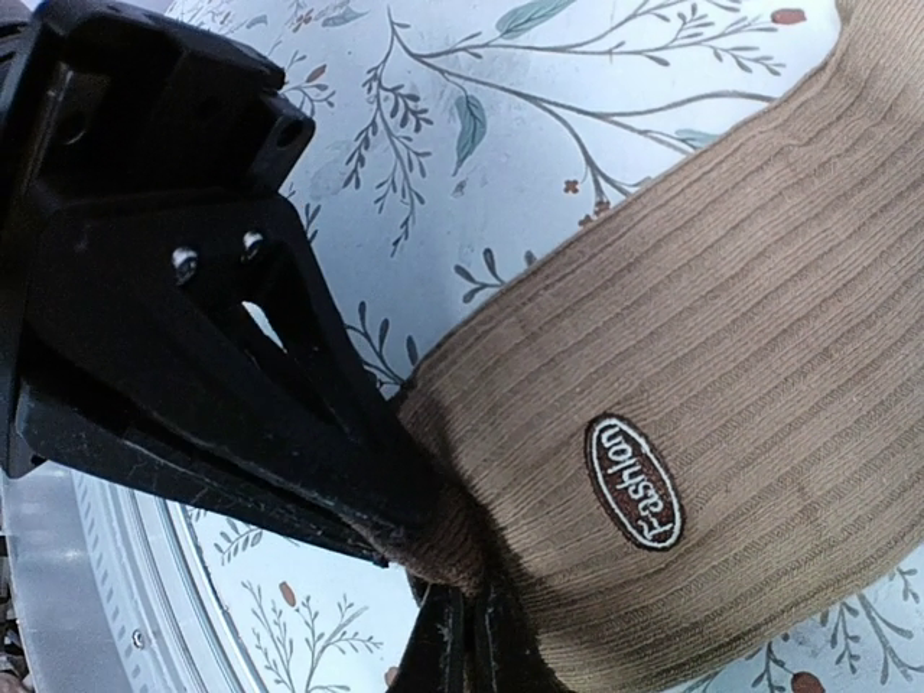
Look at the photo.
With respect to the socks seen at x=722, y=318, the fingertips show up on the left side of the frame.
The socks seen at x=722, y=318 is the target; the vertical direction the label seen at x=631, y=482 needs to travel in the image is up.
To line up with the label seen at x=631, y=482, the gripper should sidestep right.
